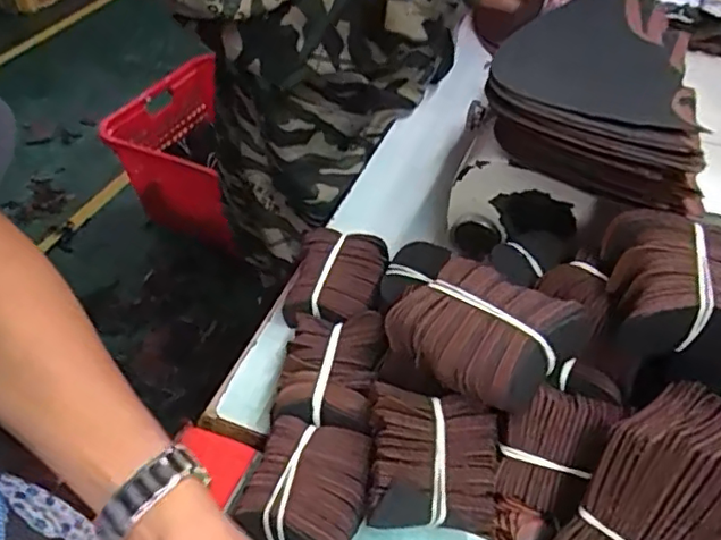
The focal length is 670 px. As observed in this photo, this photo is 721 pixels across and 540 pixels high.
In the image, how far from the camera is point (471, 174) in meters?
0.56

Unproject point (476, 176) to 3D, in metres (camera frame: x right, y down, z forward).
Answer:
(0.096, -0.078, 0.560)

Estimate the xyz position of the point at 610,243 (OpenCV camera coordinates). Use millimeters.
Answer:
(171, -18, 460)

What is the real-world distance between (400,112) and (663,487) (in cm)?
57.2

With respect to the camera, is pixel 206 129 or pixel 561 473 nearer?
pixel 561 473

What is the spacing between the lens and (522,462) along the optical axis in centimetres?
44.2

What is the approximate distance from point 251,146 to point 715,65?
0.53 m

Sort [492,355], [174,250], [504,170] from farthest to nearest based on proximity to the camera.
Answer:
[174,250] → [504,170] → [492,355]

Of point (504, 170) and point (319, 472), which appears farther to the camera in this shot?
point (504, 170)

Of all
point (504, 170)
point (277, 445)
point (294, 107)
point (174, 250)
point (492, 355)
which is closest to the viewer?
point (492, 355)

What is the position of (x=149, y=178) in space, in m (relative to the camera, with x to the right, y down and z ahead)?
(-0.536, -0.232, 1.719)

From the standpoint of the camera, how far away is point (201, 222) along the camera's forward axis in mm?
1670

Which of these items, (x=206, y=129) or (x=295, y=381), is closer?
(x=295, y=381)

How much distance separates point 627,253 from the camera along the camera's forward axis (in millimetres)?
433

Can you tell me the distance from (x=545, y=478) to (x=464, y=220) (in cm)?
23.6

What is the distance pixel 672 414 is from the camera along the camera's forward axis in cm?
38.4

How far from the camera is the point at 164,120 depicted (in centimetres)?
174.4

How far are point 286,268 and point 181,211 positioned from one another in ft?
2.81

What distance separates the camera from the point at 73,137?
214.5cm

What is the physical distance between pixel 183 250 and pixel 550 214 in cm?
138.4

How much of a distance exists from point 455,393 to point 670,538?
0.15m

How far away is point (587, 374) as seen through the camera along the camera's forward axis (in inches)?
18.26

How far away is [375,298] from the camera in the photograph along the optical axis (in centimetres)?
55.8
